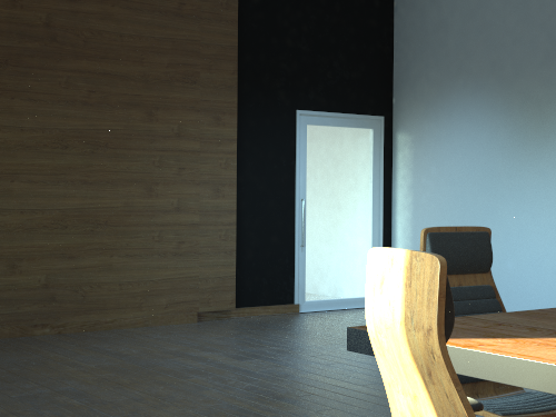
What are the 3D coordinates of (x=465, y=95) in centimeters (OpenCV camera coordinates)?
(197, -119, 1024)

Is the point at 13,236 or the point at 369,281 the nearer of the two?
the point at 369,281

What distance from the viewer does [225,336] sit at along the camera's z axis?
879cm

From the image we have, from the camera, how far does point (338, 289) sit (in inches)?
428

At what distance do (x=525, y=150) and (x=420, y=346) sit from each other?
7657mm

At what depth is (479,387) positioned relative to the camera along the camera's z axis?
4.15m

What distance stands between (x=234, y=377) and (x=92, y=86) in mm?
3528

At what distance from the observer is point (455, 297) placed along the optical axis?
4180 mm

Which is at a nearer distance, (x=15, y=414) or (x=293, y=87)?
(x=15, y=414)

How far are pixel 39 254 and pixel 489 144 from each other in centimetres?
451

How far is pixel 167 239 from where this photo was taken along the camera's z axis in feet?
31.4

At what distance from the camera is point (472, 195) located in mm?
10158

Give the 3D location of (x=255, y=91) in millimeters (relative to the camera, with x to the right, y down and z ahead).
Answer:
(-230, -1202, 10200)

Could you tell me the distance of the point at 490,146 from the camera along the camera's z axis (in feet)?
32.6

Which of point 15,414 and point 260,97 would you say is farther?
point 260,97

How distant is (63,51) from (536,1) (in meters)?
4.48

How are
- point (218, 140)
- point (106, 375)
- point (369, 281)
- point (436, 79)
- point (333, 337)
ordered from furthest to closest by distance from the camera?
1. point (436, 79)
2. point (218, 140)
3. point (333, 337)
4. point (106, 375)
5. point (369, 281)

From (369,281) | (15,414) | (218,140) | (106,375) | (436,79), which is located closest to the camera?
(369,281)

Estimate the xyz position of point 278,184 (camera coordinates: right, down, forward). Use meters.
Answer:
(0.01, -0.26, 10.37)

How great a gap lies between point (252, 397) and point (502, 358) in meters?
3.51

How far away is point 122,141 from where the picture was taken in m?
9.29

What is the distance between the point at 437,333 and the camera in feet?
7.04

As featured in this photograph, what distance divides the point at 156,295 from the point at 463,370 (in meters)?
6.82
